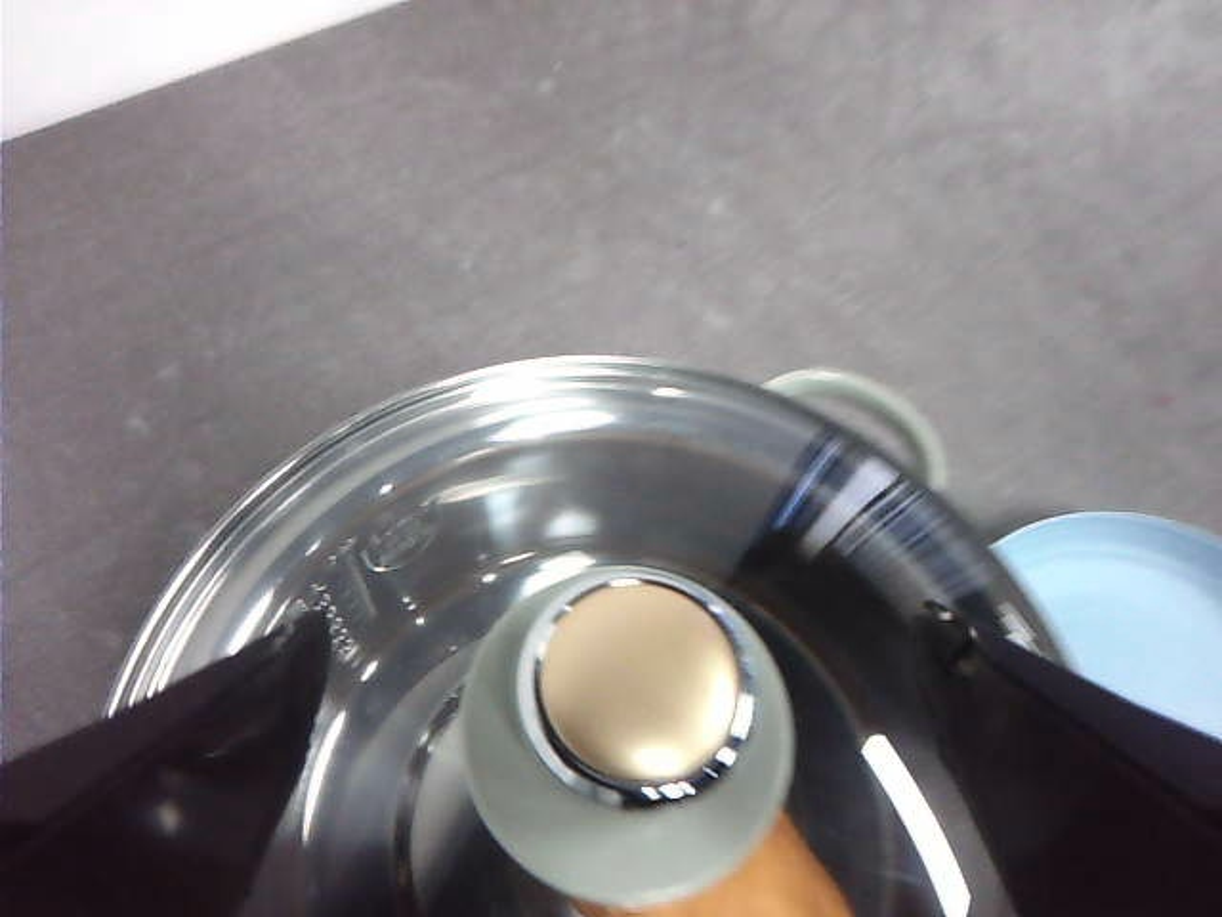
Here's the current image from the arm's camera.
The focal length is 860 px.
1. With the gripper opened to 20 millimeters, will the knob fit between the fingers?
No.
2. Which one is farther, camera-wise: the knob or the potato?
The potato.
